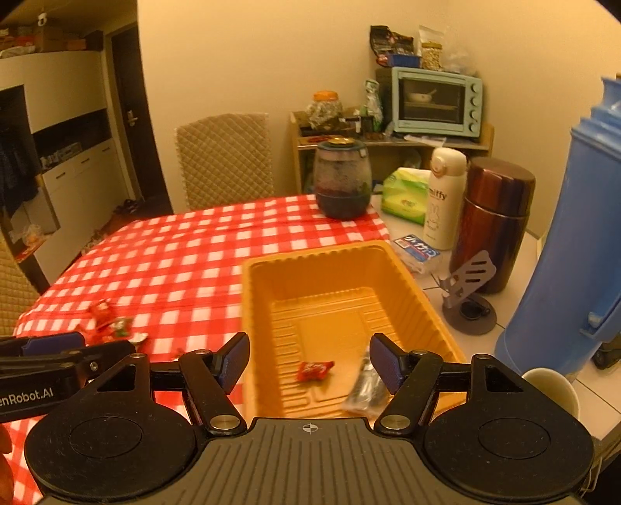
Q1. What is the depth value of the grey phone stand at [469, 288]?
A1. Depth: 33.7 cm.

Q2. Depth of the brown flask at [493, 222] from the viewer?
A2. The brown flask at [493, 222] sits about 34.5 cm away.

Q3. What's the distance to the orange tray at [310, 253] from the camera position?
A3. That's 41.3 cm.

Q4. From the viewpoint of this shot, is the red candy at [314, 370] under 67 cm away?
A4. yes

Q5. What's the distance from my viewpoint to the spot at pixel [453, 223]?
A5. About 47.4 cm.

